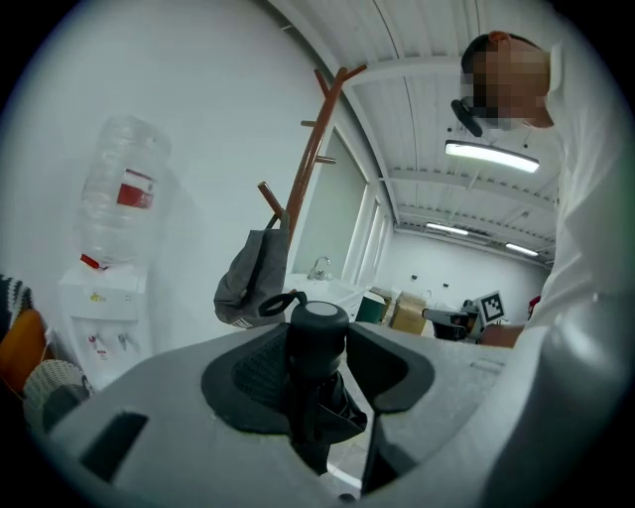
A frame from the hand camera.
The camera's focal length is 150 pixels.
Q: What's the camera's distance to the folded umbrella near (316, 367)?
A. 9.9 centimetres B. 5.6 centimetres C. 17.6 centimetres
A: A. 9.9 centimetres
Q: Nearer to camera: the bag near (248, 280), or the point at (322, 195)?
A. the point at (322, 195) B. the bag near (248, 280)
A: B. the bag near (248, 280)
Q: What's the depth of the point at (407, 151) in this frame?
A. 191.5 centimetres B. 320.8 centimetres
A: A. 191.5 centimetres
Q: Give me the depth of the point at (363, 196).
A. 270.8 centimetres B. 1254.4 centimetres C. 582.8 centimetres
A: A. 270.8 centimetres
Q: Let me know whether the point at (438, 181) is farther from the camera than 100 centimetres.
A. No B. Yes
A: B. Yes
